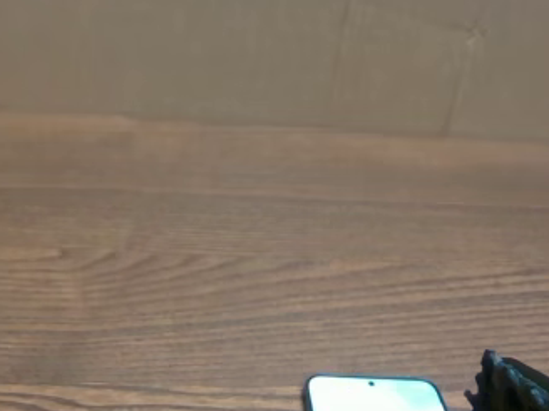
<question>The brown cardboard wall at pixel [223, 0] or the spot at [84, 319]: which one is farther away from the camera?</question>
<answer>The brown cardboard wall at pixel [223, 0]</answer>
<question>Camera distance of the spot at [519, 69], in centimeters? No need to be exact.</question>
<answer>Roughly 64 cm</answer>
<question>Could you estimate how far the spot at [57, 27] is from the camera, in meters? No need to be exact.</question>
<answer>Roughly 0.55 m</answer>
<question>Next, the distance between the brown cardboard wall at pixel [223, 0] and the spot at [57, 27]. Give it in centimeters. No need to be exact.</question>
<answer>Roughly 18 cm</answer>
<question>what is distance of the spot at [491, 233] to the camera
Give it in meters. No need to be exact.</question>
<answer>Roughly 0.49 m</answer>
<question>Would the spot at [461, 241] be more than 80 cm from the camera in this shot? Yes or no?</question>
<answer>No</answer>
